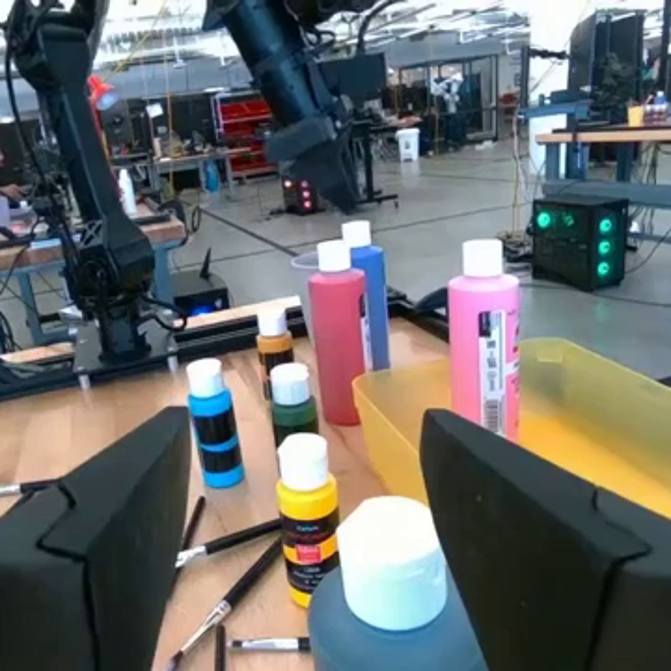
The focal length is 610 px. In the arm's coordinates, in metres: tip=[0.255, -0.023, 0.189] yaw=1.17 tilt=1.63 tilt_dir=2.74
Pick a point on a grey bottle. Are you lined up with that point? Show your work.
Grey bottle: pixel (394, 578)
Going straight down, the gripper lands: below the image
Error right in the image ≈ 0.015 m
Error up in the image ≈ 0.026 m
Image right, in the arm's axes = (cos(yaw), sin(yaw)) = (cos(1.17), sin(1.17)) = (0.390, 0.921)
Image up, in the arm's axes = (-sin(yaw), cos(yaw)) = (-0.921, 0.390)
Move = error right × image right + error up × image up = 0.015 × (0.390, 0.921) + 0.026 × (-0.921, 0.390) = (-0.018, 0.024) m
Goal = tip + move = (0.255, -0.023) + (-0.018, 0.024) = (0.237, 0.001) m
Distance to move = √((-0.018)² + 0.024²) = 0.030 m
Lined up (within 0.02 m)? 0.030 ≥ 0.02, so no
